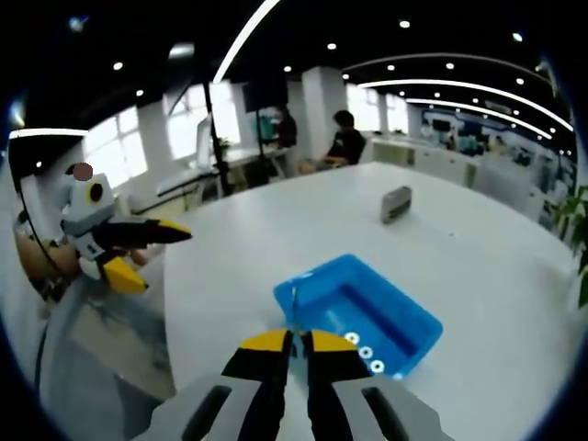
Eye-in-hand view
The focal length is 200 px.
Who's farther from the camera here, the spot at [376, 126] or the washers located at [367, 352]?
It would be the spot at [376, 126].
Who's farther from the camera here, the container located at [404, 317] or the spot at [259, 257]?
It would be the spot at [259, 257].
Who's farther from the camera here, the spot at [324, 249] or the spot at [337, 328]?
It would be the spot at [324, 249].
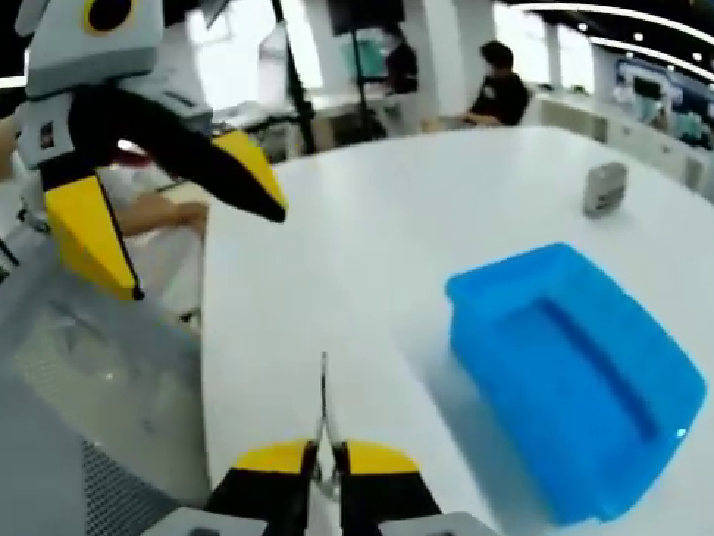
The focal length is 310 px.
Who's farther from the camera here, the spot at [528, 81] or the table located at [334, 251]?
It would be the spot at [528, 81].
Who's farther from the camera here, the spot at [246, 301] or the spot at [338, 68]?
It would be the spot at [338, 68].
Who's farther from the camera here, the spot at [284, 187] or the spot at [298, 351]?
It would be the spot at [284, 187].
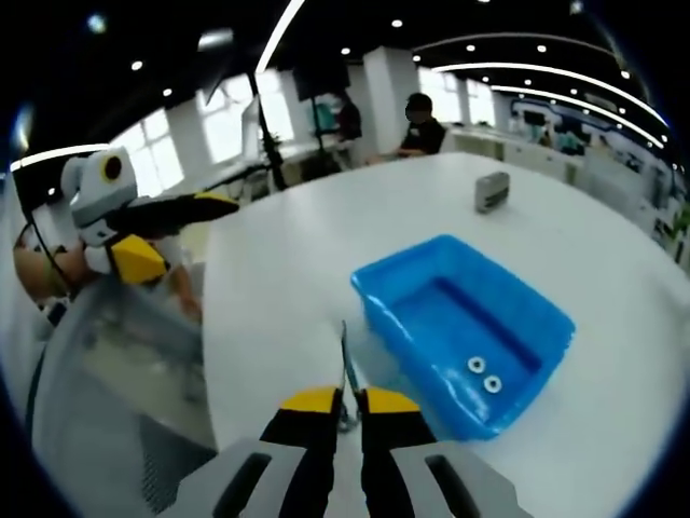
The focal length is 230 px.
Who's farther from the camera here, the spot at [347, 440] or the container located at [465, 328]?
It would be the container located at [465, 328].
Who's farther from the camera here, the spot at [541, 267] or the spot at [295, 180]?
It would be the spot at [295, 180].
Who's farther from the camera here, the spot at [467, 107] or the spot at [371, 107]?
It would be the spot at [467, 107].
